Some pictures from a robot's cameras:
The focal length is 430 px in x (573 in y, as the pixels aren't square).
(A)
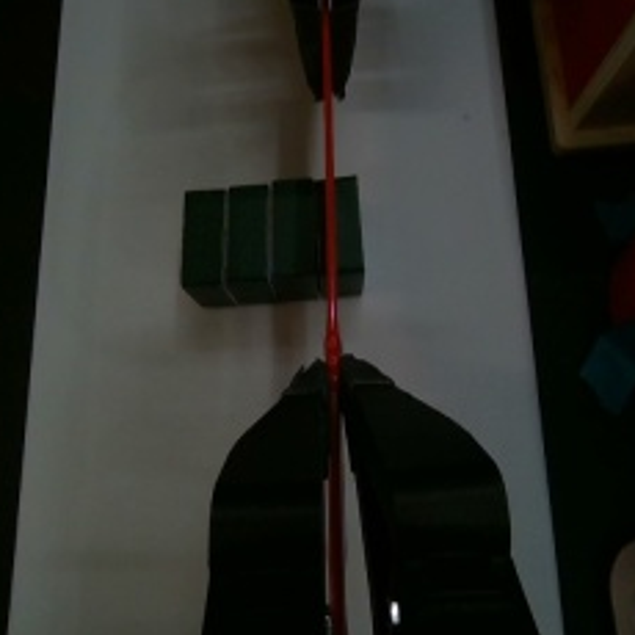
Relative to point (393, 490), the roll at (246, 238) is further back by 5 inches.
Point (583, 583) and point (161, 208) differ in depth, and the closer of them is point (583, 583).
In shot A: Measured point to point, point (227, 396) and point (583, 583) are 8 inches apart.
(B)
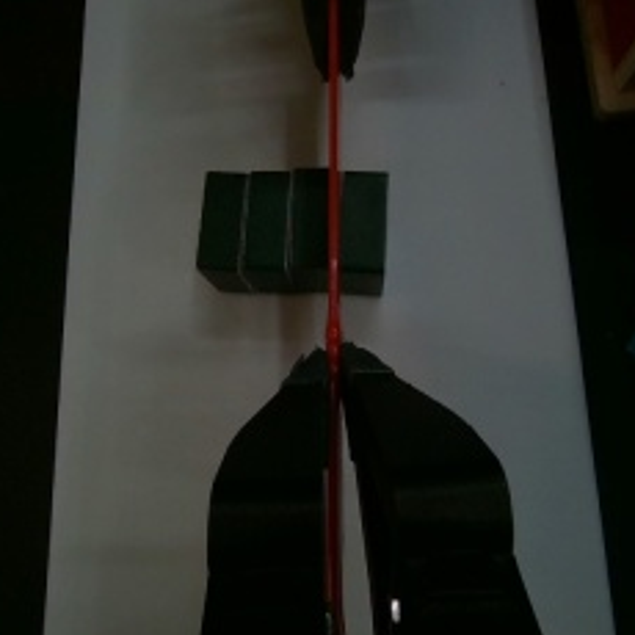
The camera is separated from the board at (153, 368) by 9 inches.
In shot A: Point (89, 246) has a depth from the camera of 10 inches.
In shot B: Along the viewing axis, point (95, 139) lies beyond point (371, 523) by 6 inches.
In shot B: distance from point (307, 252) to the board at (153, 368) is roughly 4 inches
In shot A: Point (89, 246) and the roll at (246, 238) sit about 5 inches from each other.
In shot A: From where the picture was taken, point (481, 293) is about 10 inches away.
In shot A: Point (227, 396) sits 9 inches from the camera.
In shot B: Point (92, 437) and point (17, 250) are 4 inches apart.
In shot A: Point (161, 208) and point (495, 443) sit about 9 inches from each other.
